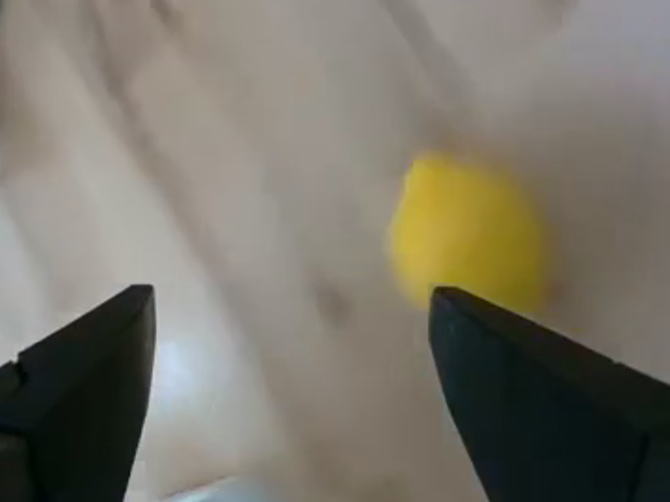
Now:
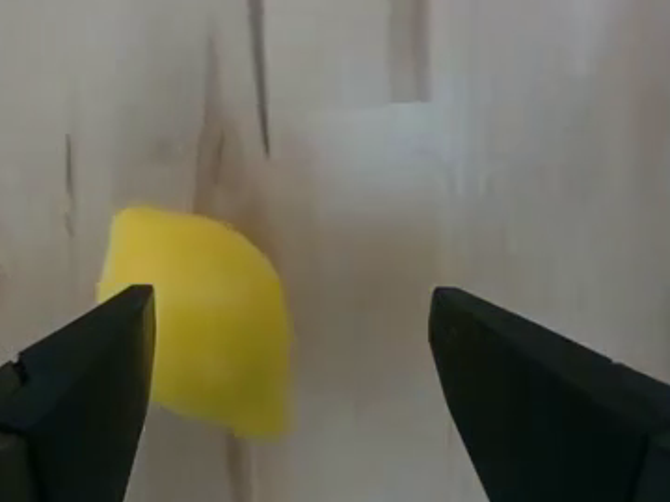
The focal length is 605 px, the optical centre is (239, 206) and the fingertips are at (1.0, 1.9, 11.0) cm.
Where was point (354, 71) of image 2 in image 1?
[505, 20]
